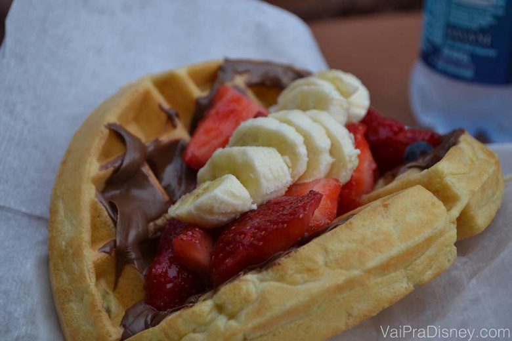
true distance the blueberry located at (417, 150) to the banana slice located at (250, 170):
8 cm.
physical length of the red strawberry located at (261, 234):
5 cm.
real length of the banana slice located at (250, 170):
3 cm.
